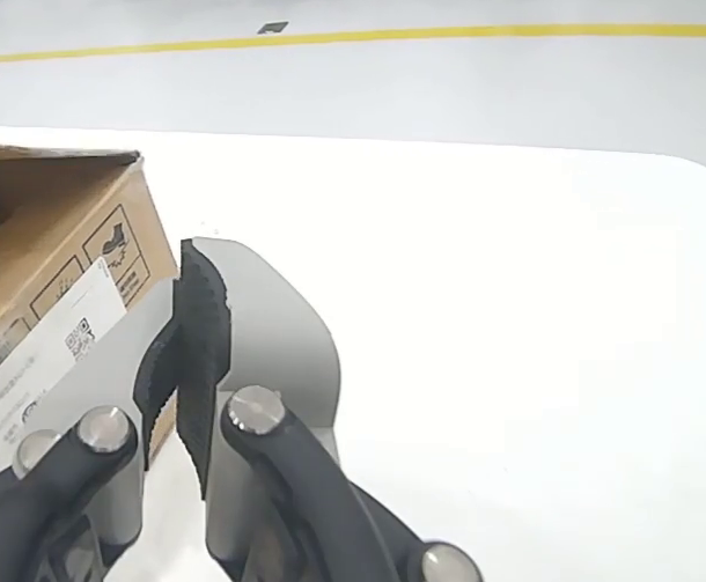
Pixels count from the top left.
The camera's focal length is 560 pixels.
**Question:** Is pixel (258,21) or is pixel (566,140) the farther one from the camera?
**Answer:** pixel (258,21)

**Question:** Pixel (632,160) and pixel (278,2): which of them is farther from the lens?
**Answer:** pixel (278,2)

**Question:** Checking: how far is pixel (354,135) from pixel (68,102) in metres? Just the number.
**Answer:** 1.3

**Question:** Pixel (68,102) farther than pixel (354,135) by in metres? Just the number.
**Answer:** 0.4

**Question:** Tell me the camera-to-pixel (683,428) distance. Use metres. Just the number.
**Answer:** 0.3

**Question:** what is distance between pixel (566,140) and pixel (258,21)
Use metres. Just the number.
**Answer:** 1.6

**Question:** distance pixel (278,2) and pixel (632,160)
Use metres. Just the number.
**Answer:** 2.6

